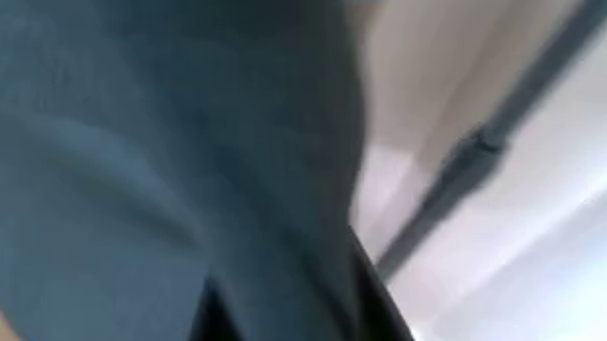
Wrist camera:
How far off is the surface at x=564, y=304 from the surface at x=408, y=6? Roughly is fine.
~0.40m
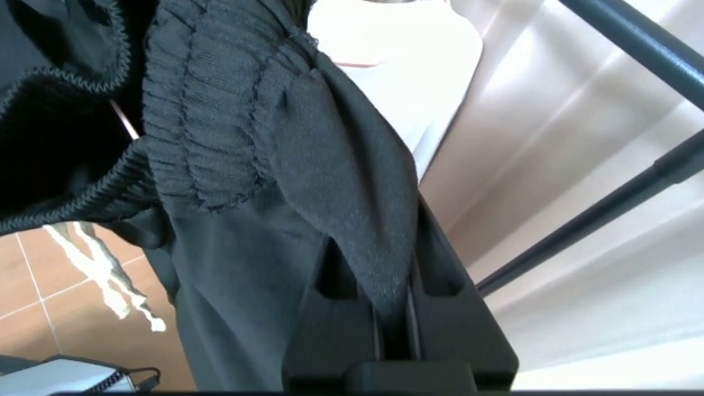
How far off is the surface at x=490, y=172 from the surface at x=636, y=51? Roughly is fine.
~0.44m
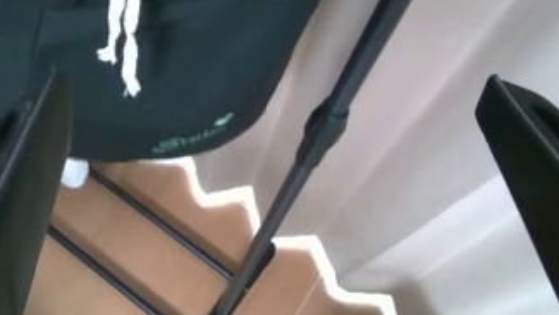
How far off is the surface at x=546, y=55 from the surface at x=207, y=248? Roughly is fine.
~0.84m
